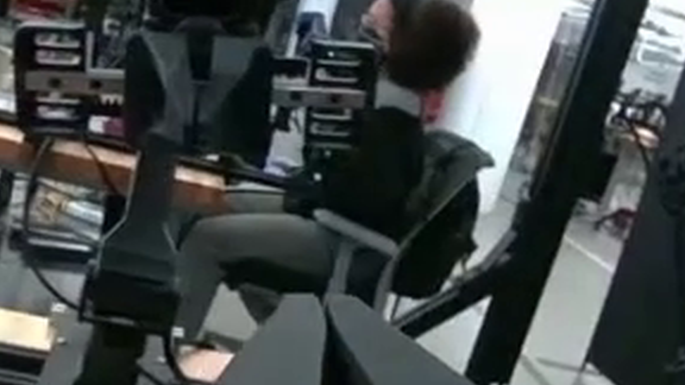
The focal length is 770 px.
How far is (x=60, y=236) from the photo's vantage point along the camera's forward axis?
8.907 feet

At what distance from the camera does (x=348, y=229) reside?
1.884m

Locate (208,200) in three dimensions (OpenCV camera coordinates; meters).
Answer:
(-0.316, 0.020, 1.774)

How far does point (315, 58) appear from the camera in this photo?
1.411 ft

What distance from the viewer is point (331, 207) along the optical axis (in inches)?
76.01

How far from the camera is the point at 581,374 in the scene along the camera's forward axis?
12.230 feet

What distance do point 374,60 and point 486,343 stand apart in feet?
1.372

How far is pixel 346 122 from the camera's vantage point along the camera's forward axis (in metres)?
0.425

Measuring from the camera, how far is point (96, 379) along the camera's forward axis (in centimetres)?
69.6

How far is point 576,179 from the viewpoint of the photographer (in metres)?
0.734

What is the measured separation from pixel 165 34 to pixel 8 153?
1345 millimetres

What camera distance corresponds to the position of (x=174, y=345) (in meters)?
0.761

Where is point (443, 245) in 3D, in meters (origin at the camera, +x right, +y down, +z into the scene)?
(0.250, 0.136, 1.997)

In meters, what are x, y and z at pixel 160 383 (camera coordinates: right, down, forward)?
(-0.175, 0.184, 0.723)
